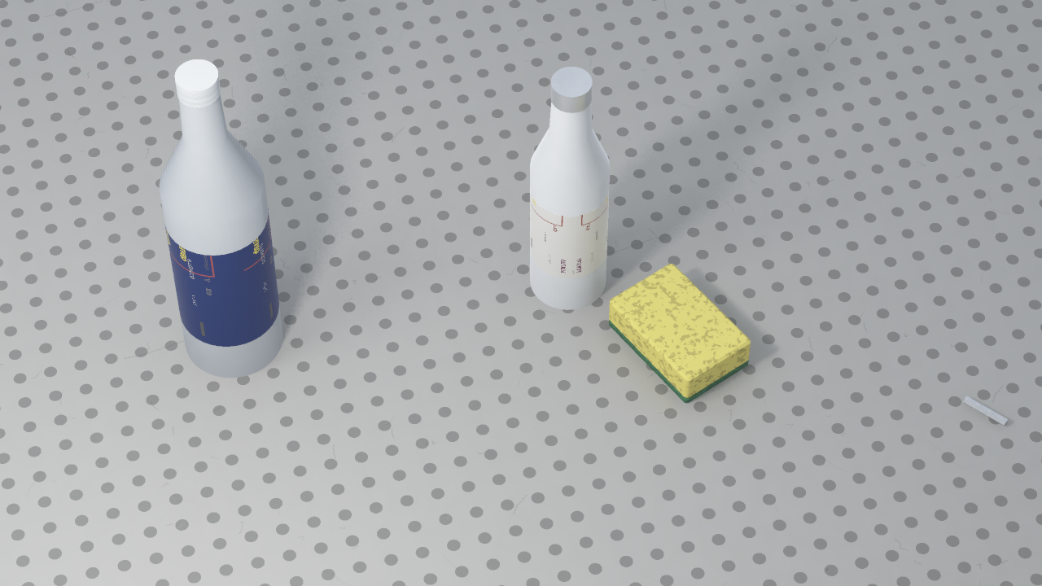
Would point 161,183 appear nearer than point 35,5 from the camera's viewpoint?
Yes

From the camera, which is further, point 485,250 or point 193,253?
point 485,250

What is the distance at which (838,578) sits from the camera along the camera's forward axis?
1957mm

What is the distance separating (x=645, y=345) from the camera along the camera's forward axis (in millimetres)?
2060

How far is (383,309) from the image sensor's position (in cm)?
211.0

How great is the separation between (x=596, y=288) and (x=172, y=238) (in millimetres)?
346

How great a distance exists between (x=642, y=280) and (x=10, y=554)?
0.523 m

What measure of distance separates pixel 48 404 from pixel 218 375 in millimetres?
131

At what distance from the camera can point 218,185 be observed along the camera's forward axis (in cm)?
191.0

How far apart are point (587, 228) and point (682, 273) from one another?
0.333 feet

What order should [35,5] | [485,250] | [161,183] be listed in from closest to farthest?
[161,183] → [485,250] → [35,5]

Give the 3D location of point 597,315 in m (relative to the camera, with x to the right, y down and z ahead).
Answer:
(0.060, 0.018, 2.106)

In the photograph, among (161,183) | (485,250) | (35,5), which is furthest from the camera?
(35,5)

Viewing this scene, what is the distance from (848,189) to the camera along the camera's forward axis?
7.170 ft

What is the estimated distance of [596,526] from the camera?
198.5cm

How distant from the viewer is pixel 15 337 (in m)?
2.094

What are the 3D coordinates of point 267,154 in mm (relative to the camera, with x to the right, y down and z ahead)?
(-208, -114, 2210)

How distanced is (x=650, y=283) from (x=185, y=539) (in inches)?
16.11

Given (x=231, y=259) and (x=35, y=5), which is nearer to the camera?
(x=231, y=259)

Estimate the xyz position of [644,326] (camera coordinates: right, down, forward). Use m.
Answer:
(0.094, 0.026, 2.060)

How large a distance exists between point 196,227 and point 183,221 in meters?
0.010

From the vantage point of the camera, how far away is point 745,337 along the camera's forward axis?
6.736 ft

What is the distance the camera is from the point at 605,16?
2.305 metres
